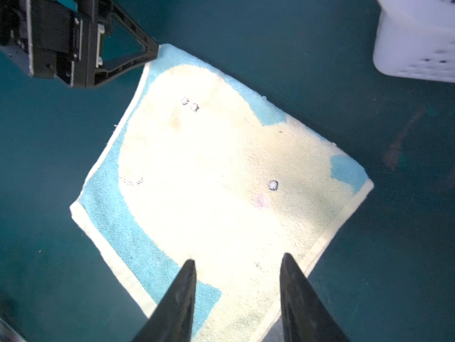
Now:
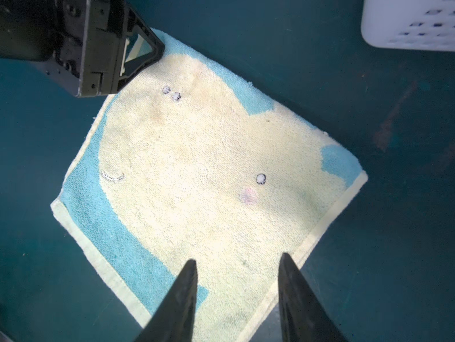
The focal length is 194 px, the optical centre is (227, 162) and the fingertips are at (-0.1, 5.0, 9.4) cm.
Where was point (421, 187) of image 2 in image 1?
[427, 205]
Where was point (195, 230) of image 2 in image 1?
[210, 232]
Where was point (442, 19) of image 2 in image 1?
[448, 57]
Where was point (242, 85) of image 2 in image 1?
[256, 99]
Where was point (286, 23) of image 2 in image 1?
[301, 47]
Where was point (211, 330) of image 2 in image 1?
[224, 331]
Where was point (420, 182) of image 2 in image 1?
[427, 201]
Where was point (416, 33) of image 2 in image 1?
[425, 67]
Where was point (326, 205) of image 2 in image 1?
[336, 210]
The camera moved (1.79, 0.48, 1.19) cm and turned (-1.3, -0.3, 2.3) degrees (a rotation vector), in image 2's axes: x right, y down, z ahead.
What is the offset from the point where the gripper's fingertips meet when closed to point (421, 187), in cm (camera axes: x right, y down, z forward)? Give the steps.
Same point in image 1: (427, 205)
Lens distortion: small
With the camera's turn undone = (427, 205) rotated by (1.3, 0.3, -2.3) degrees = (430, 193)
Parallax in x = 430 - 421 = 9 px, too small to triangulate
Depth by eye ~ 14.7 cm
Right of the camera = (x - centre x) * depth / focal length = (421 - 227) * 14.7 / 194 = 14.7 cm
Down from the camera = (y - centre y) * depth / focal length = (187 - 162) * 14.7 / 194 = 1.9 cm
Offset = (right, down, depth) - fingertips = (14.7, 1.9, 14.7) - (-0.1, 5.0, 9.4) = (14.8, -3.1, 5.3) cm
Between the fingers? no
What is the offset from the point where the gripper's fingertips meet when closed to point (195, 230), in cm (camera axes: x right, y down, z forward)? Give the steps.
Same point in image 1: (210, 232)
Lens distortion: small
With the camera's turn undone = (210, 232) rotated by (1.3, 0.3, -2.3) degrees = (214, 228)
Parallax in x = 214 - 195 = 19 px
Pixels from centre = 214 - 227 = -13 px
Depth = (focal length * move right - pixels from centre * move ahead) / parallax = (194 * 1.79 - (-13) * 1.19) / 19 = (347.26 - (-15.47)) / 19 = 362.73 / 19 = 19.1 cm
Right of the camera ~ -3.2 cm
Down from the camera ~ 6.3 cm
Offset = (right, down, depth) - fingertips = (-3.2, 6.3, 19.1) - (-0.1, 5.0, 9.4) = (-3.1, 1.3, 9.7) cm
Between the fingers? no
